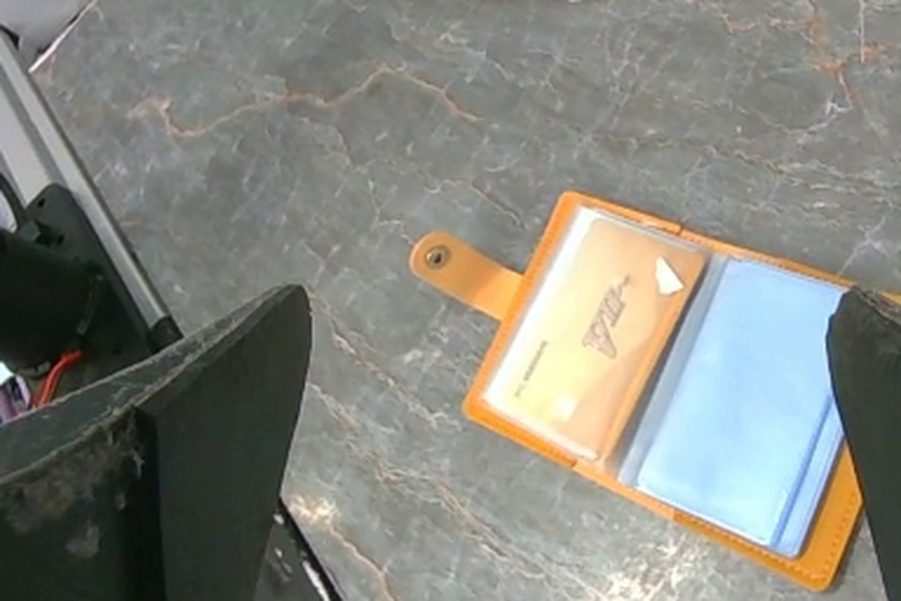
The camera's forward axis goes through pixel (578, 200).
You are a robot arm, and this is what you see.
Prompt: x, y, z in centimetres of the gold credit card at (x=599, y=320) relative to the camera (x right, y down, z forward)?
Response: [0.9, 4.7, 36.5]

